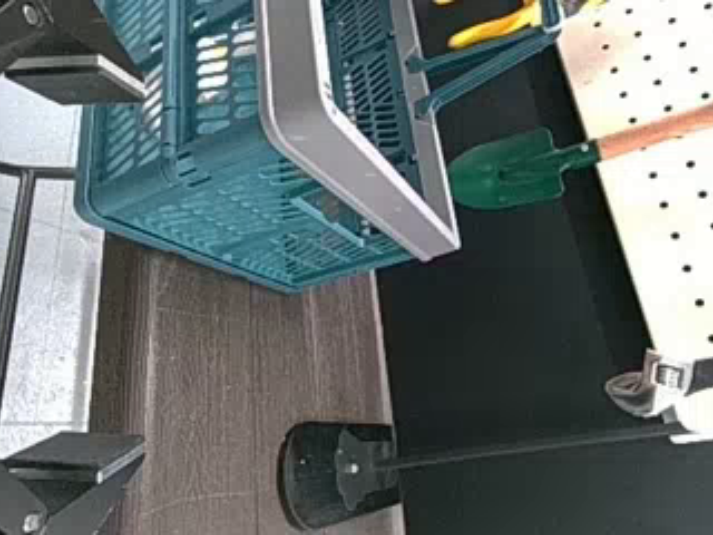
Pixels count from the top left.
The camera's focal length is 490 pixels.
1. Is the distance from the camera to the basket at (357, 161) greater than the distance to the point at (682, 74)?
No
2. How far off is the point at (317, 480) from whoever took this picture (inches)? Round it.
Approx. 15 inches
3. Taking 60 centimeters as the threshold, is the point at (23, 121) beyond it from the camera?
Yes
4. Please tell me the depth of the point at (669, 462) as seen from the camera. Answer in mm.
Approx. 391 millimeters
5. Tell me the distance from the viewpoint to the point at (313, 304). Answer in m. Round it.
Approx. 0.47 meters
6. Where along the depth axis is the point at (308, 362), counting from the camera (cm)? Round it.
Approx. 43 centimeters
